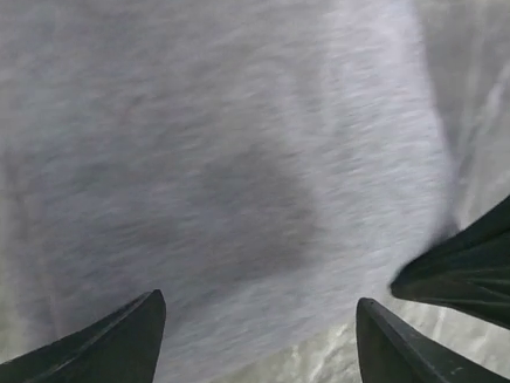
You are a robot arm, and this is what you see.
(1) what's the forward distance to the grey garment at pixel <216, 136> from the fingertips along the gripper's axis
A. 0.06m
B. 0.03m
Solution: A
(2) so is the grey garment at pixel <216, 136> left of the tool tip or what
A. Yes
B. No
Solution: A
